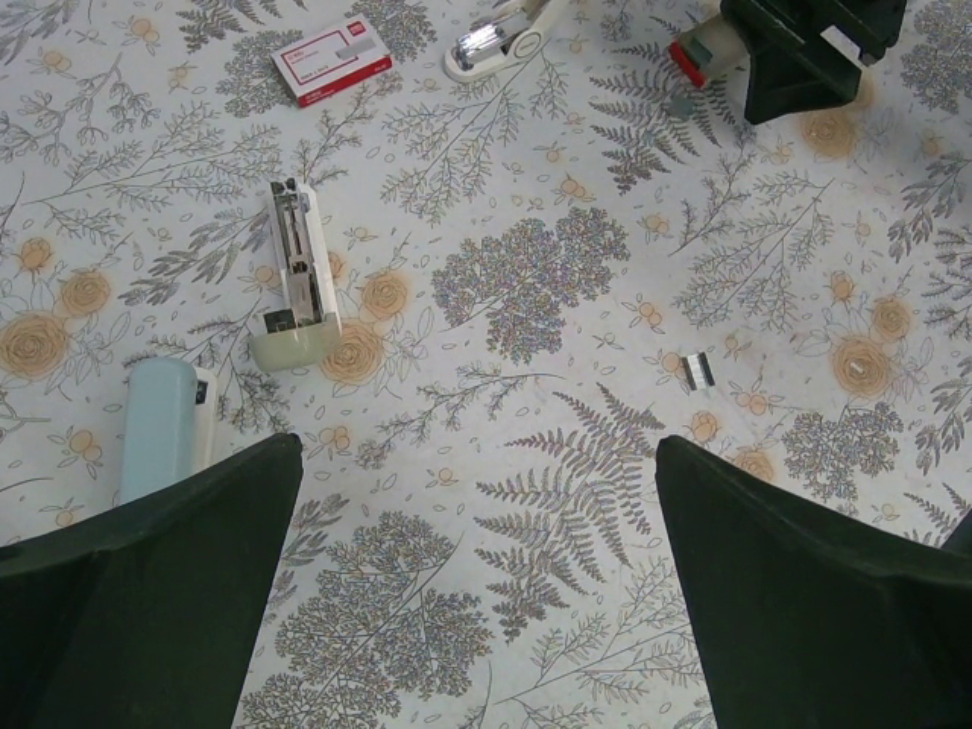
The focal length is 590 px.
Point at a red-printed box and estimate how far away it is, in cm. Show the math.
Pixel: (345, 53)
Opposite edges: (286, 81), (380, 38)
Size in pixels = sqrt((380 - 286)^2 + (81 - 38)^2) = 103 px
Physical size ≈ 6.8 cm
Depth = focal length * physical size / size in pixels = 590 * 6.8 / 103 = 39.0 cm
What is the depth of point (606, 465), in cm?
35.3
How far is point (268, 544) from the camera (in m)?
0.129
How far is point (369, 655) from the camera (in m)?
0.321
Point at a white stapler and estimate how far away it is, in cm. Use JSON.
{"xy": [301, 334], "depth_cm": 28.7}
